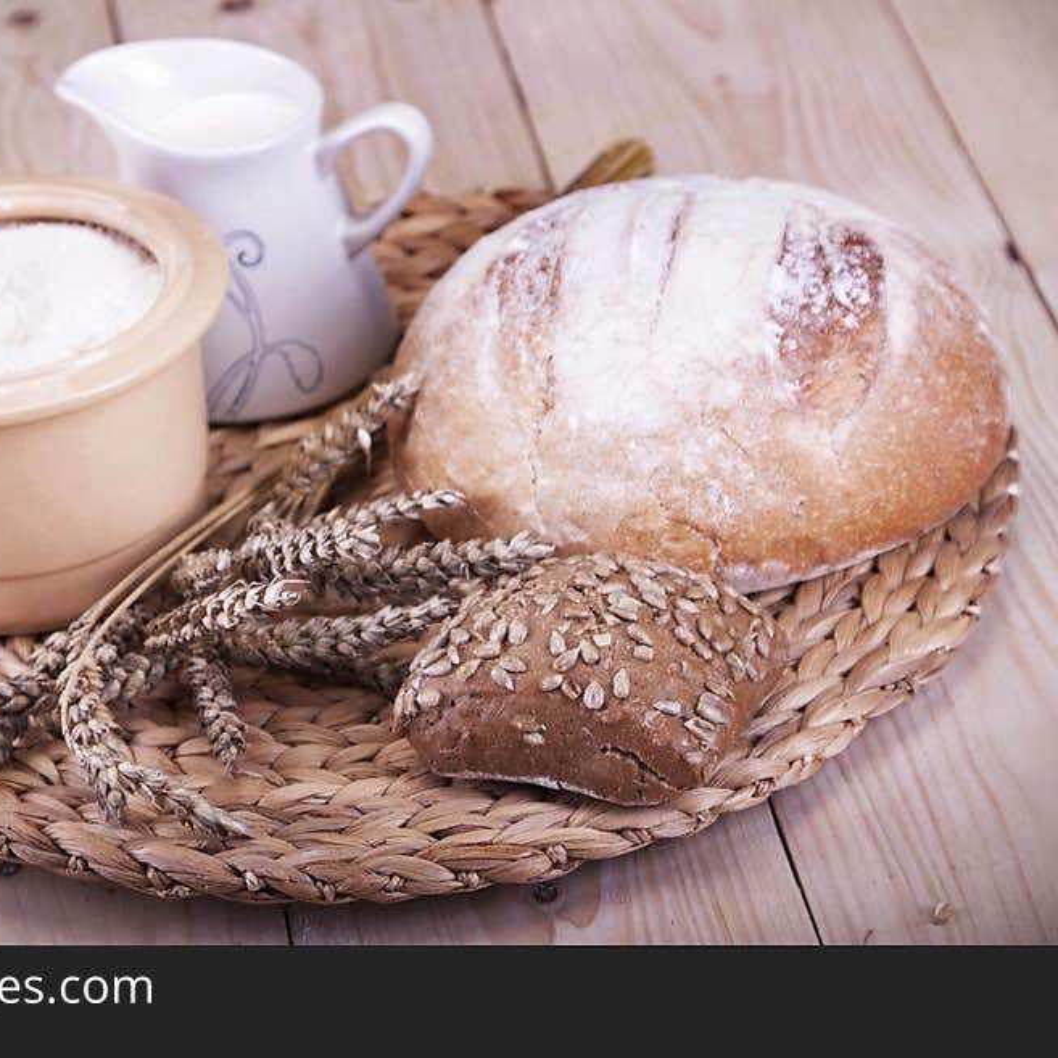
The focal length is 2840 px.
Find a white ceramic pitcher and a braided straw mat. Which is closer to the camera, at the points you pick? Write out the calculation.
White ceramic pitcher: pixel (258, 208), depth ~ 102.2 cm
Braided straw mat: pixel (342, 733), depth ~ 91.7 cm
Compare the depths: 91.7 < 102.2
Answer: braided straw mat
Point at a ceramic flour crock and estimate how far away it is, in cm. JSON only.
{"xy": [10, 440], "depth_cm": 90.1}
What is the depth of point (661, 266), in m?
0.94
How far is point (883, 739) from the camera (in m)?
0.93
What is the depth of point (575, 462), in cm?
92.6
